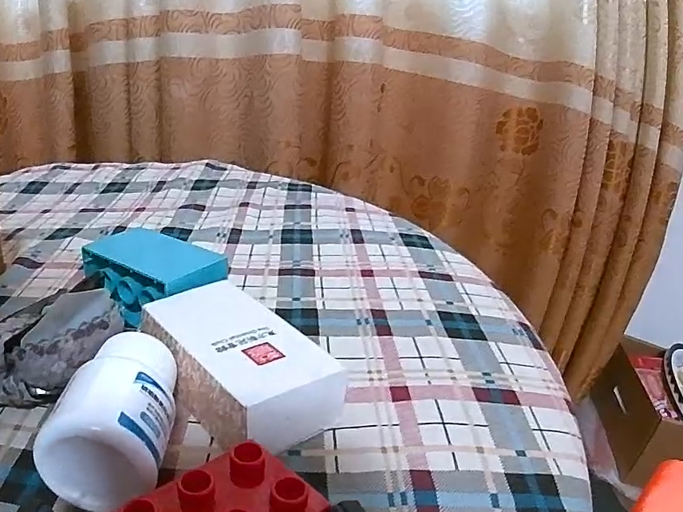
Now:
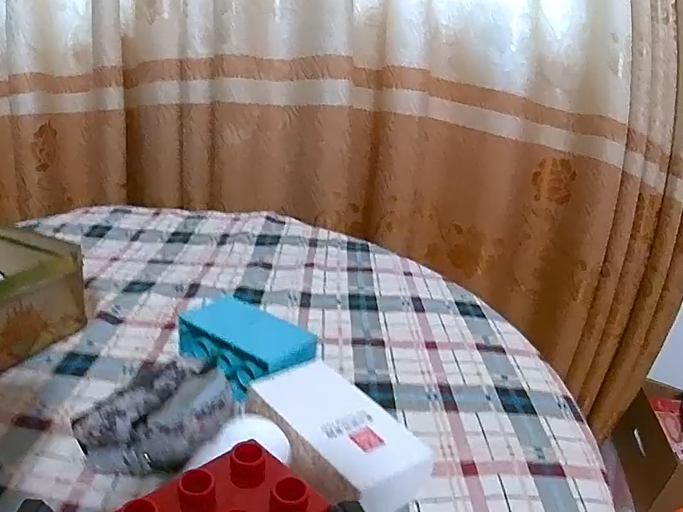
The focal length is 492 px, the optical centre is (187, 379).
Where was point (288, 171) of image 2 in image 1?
[238, 124]
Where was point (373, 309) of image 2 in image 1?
[306, 242]
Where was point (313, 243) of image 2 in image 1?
[252, 185]
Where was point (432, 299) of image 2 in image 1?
[373, 231]
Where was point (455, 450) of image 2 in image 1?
[386, 374]
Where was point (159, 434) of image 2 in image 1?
[33, 356]
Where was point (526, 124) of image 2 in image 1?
[488, 71]
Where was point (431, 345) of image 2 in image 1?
[367, 273]
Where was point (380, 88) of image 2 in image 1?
[332, 39]
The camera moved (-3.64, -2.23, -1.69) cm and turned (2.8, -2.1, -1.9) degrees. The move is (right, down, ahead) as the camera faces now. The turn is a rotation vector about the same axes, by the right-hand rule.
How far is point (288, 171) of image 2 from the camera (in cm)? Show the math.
In image 1: (238, 124)
Lens distortion: too large to triangulate
Depth by eye ≈ 59.2 cm
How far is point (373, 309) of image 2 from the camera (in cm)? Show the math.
In image 1: (306, 242)
Lens distortion: too large to triangulate
Depth by eye ≈ 31.4 cm
